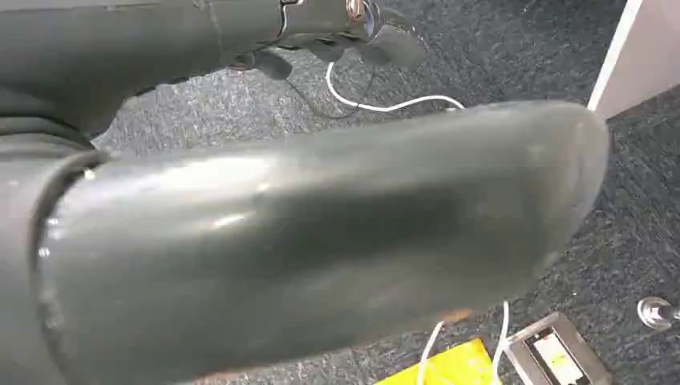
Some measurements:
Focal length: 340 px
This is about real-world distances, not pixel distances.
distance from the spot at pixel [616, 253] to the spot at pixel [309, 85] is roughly 72.9 cm
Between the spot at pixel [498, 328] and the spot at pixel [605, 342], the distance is 15.6 cm.
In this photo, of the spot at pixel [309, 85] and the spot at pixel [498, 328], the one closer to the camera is the spot at pixel [498, 328].
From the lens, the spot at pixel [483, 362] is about 55.9 cm away.
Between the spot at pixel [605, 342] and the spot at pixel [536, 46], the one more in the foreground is the spot at pixel [605, 342].
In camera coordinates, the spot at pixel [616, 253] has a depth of 56.7 cm.
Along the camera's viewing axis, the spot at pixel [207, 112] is 92.1 cm out.
